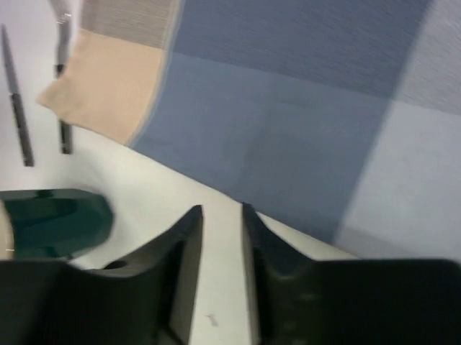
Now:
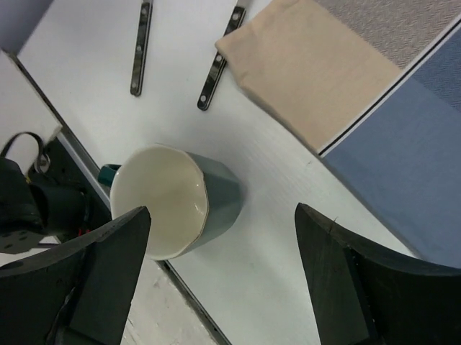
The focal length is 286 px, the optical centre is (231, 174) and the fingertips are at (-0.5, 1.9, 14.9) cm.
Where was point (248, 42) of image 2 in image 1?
[65, 88]
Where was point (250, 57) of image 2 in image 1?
[68, 98]
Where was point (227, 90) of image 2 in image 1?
[79, 131]
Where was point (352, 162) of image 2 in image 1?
[155, 141]
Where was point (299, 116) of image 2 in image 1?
[110, 124]
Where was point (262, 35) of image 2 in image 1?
[77, 78]
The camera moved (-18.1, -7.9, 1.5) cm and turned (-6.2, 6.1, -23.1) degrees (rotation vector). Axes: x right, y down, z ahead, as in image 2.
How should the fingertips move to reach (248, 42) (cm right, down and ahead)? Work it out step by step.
In image 1: (65, 88)
Lens distortion: small
With the camera's turn undone = (65, 88) rotated by (6.2, -6.1, 23.1) degrees = (73, -26)
Parallax in x = 73 − 248 = -175 px
Pixels from centre = 73 − 231 = -158 px
Depth = (focal length × move right − pixels from centre × move ahead) / parallax = (286 × (-18.1) − (-158) × 1.5) / (-175) = (-5176.6 − (-237)) / (-175) = -4939.6 / (-175) = 28.2 cm
Right of the camera ≈ 1.7 cm
Down from the camera ≈ -13.2 cm
From the fingertips = (right, down, depth) − fingertips = (1.7, -13.2, 28.2) − (-0.5, 1.9, 14.9) = (2.2, -15.1, 13.3) cm
If I closed now, would that point be between the fingertips? no
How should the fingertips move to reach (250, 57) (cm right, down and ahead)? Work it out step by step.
In image 1: (68, 98)
Lens distortion: small
With the camera's turn undone = (68, 98) rotated by (6.2, -6.1, 23.1) degrees = (72, -14)
Parallax in x = 72 − 250 = -178 px
Pixels from centre = 72 − 231 = -159 px
Depth = (focal length × move right − pixels from centre × move ahead) / parallax = (286 × (-18.1) − (-159) × 1.5) / (-178) = (-5176.6 − (-238.5)) / (-178) = -4938.1 / (-178) = 27.7 cm
Right of the camera = (x − centre x) × depth / focal length = (250 − 231) × 27.7 / 286 = 1.8 cm
Down from the camera = (y − centre y) × depth / focal length = (57 − 174) × 27.7 / 286 = -11.3 cm
From the fingertips = (right, down, depth) − fingertips = (1.8, -11.3, 27.7) − (-0.5, 1.9, 14.9) = (2.3, -13.2, 12.8) cm
If I closed now, would that point be between the fingertips? no
